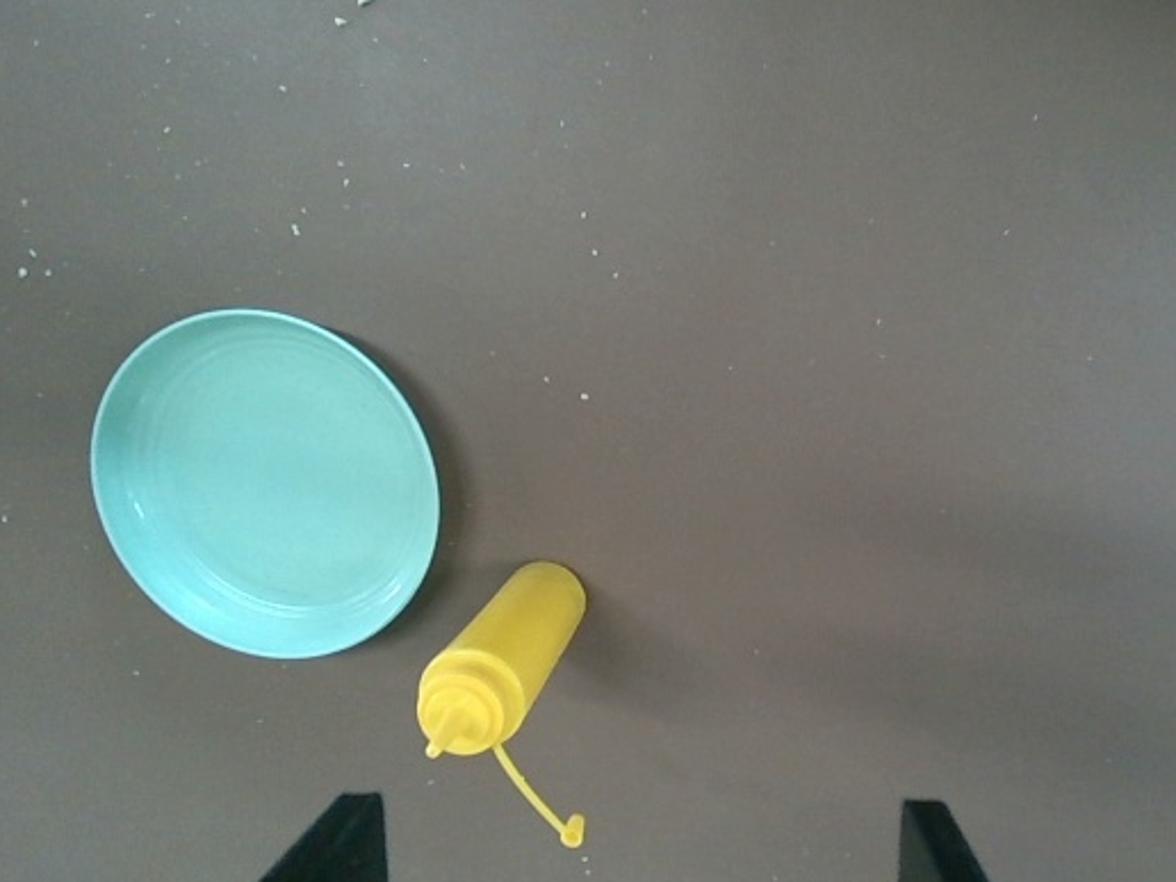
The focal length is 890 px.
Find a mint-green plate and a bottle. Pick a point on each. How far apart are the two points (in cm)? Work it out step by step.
Mint-green plate: at (265, 488), depth: about 50.5 cm
Bottle: at (484, 682), depth: about 37.3 cm
Offset across the image: about 18.1 cm
Depth offset = 50.5 - 37.3 = 13.2 cm
Distance = sqrt(offset across the image^2 + depth offset^2) = sqrt(18.1^2 + 13.2^2) = 22.4 cm
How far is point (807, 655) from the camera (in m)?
0.511
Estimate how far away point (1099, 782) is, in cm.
51.9
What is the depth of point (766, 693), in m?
0.518
